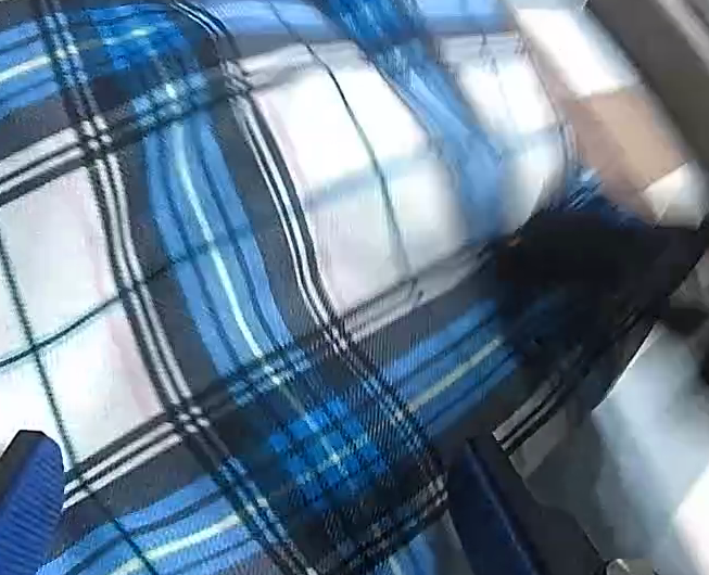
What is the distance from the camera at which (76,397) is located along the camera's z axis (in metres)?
0.109

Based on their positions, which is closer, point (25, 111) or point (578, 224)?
point (25, 111)

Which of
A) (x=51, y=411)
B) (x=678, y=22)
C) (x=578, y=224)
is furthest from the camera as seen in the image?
(x=678, y=22)

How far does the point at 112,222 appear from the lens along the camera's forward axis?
11.8 cm

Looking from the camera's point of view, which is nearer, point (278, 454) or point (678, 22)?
point (278, 454)

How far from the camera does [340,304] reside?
5.69 inches

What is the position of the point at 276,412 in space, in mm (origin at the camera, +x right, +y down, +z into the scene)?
(-15, 25, 131)

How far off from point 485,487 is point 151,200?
0.079 meters

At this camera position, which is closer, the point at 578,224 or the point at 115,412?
the point at 115,412

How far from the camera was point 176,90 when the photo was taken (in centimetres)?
12.9

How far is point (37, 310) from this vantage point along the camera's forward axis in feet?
0.352

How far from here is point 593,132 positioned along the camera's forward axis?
34.0 cm

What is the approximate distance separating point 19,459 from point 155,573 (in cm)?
3.4

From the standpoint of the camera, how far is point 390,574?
0.438 feet

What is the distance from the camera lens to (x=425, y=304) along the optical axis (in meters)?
0.157

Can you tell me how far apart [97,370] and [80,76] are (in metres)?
0.058

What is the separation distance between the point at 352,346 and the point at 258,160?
44 mm

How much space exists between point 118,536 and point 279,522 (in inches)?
1.24

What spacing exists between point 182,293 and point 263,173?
31mm

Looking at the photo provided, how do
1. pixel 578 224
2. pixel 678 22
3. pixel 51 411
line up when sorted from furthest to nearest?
pixel 678 22 > pixel 578 224 > pixel 51 411

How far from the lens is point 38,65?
4.56 inches

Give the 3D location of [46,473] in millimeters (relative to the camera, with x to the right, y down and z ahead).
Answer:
(-48, 30, 96)

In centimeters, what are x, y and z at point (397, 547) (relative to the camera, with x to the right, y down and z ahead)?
(1.0, 5.5, 13.5)
